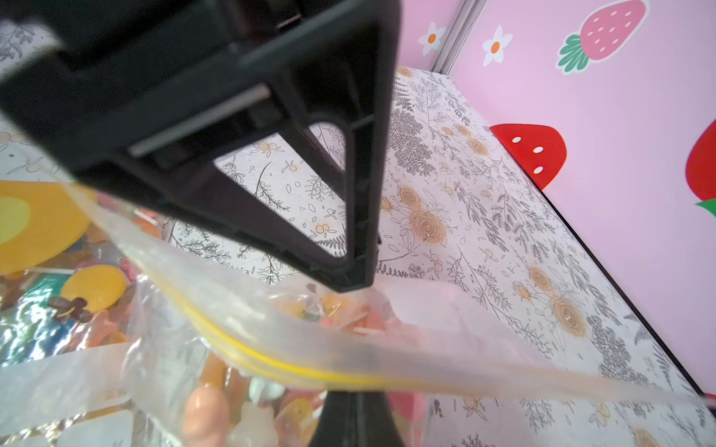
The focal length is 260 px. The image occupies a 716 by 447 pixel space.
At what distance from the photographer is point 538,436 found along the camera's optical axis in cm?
20.0

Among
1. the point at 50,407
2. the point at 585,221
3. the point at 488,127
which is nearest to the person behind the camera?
the point at 50,407

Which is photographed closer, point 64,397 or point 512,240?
point 64,397

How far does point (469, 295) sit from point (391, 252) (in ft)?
0.282

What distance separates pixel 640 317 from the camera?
341mm

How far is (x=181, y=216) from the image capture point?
0.060 metres

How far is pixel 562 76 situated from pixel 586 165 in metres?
0.139

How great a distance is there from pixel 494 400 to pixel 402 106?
0.390 metres

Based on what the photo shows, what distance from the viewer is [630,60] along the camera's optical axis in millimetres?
337

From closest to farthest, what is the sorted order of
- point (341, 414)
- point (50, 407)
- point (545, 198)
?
point (341, 414) → point (50, 407) → point (545, 198)

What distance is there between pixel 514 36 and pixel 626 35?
6.73 inches

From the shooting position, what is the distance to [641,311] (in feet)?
1.121

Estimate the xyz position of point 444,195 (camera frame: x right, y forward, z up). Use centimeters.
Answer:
(11.2, 33.2, 3.5)

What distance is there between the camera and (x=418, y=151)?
37.1cm

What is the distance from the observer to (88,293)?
14.8 cm

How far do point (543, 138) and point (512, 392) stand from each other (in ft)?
1.303

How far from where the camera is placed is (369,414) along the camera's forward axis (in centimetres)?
6.6

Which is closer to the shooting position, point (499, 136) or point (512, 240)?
point (512, 240)

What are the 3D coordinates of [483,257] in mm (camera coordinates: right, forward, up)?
(142, 292, -35)

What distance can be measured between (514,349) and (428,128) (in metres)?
0.314

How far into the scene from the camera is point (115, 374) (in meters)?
0.138

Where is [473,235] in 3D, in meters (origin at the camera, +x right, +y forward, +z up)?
(0.137, 0.306, -0.013)

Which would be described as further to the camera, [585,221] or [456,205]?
[585,221]
